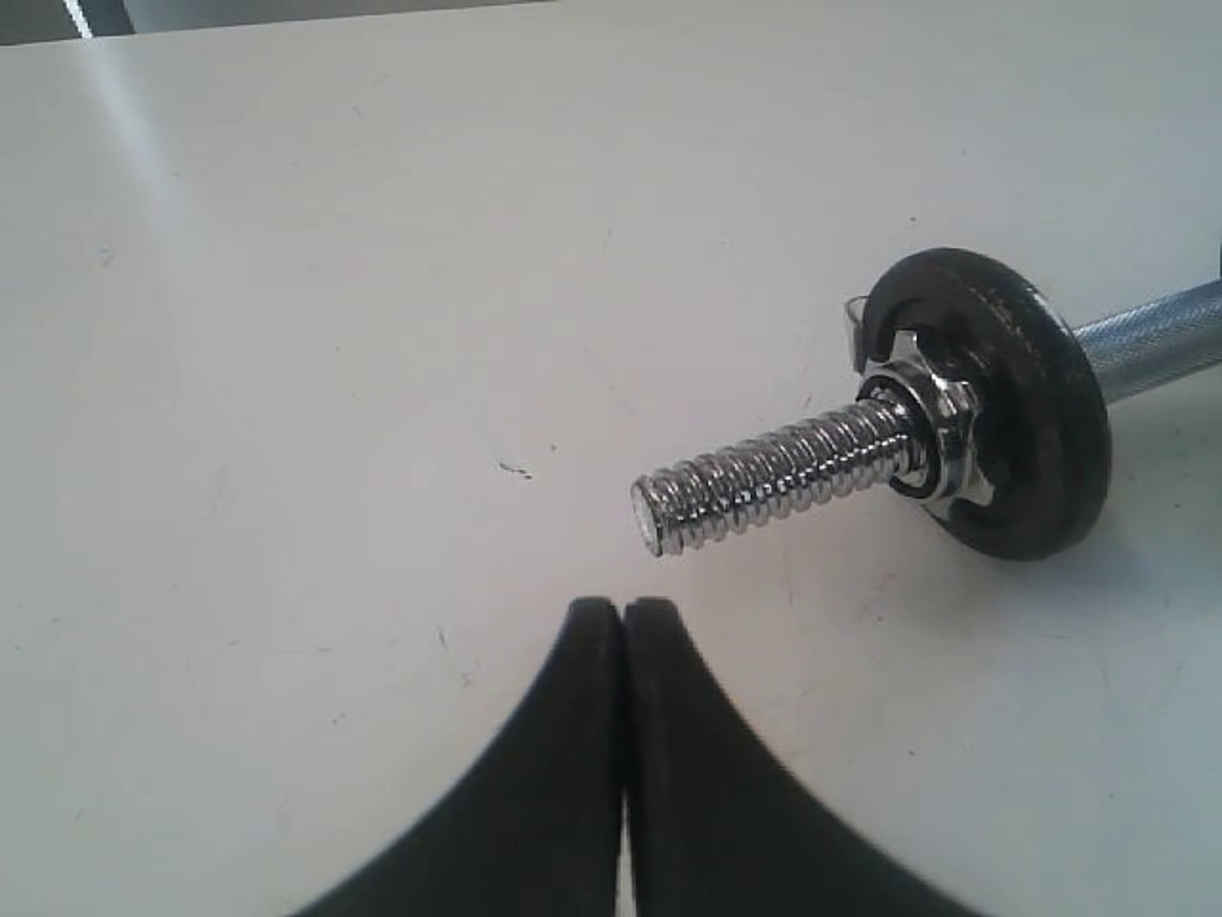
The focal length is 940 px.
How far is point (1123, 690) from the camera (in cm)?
24.2
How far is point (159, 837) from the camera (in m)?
0.223
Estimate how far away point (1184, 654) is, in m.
0.249
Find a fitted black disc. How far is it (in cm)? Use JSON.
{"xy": [1041, 428], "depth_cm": 22.9}
